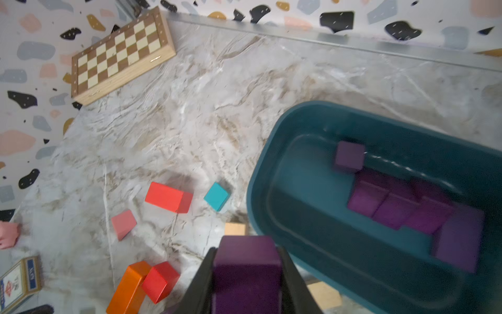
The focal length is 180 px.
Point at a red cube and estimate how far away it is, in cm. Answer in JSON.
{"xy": [163, 277], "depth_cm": 23.0}
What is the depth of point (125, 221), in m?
0.29
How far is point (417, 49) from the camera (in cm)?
28.1
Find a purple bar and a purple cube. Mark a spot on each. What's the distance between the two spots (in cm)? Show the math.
Purple bar: at (400, 204), depth ≈ 19.5 cm
Purple cube: at (370, 191), depth ≈ 20.3 cm
Difference across the image ≈ 3.1 cm
Depth difference = 20.3 − 19.5 = 0.8 cm
Straight-line distance = √(difference across the image² + depth difference²) = √(3.1² + 0.8²) = 3.2 cm
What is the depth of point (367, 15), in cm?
28.2
